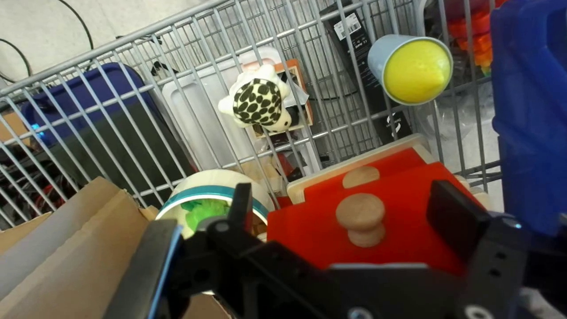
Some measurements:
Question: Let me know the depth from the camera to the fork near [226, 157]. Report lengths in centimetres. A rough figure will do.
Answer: The camera can't see the fork from here.

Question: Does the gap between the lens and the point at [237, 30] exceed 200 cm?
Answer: no

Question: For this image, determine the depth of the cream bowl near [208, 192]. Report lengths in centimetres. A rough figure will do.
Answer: 29 cm

